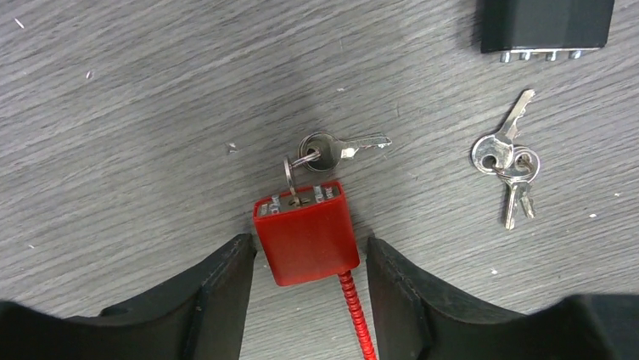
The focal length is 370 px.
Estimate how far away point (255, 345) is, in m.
0.172
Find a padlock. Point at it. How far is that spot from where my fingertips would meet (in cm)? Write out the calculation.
Where the fingertips would meet: pixel (306, 245), depth: about 14.9 cm
Padlock: pixel (300, 217), depth: about 12.9 cm
Ahead = object depth - fingertip depth = 12.9 - 14.9 = -2.0 cm
Right of the fingertips: about -0.2 cm
Down from the fingertips: about -1.2 cm
Total distance = sqrt(ahead^2 + right^2 + down^2) = sqrt((-2.0)^2 + (-0.2)^2 + (-1.2)^2) = 2.3 cm
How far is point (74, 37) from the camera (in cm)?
12.2
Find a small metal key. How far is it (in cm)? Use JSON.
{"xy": [518, 175], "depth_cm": 14.1}
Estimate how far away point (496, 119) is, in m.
0.134
